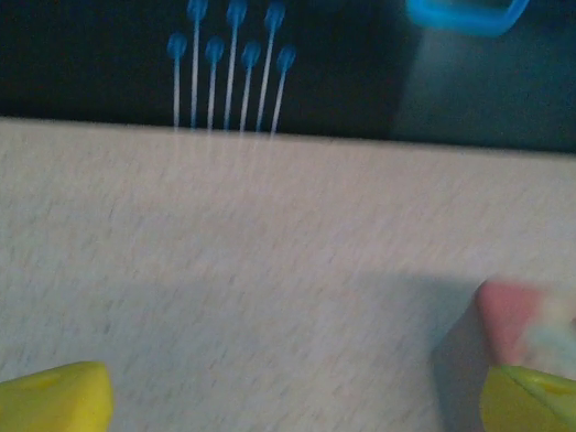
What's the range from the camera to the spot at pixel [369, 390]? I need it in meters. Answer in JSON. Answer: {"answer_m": 0.288}
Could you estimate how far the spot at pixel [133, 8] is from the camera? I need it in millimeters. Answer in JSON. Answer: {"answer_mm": 400}
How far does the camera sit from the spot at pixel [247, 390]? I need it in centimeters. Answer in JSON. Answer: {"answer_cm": 27.3}
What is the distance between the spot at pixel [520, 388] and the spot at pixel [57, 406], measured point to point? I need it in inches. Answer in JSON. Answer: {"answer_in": 3.3}
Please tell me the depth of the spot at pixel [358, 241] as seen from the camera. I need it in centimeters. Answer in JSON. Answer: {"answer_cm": 39.2}
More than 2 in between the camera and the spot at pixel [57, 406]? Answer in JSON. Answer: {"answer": true}
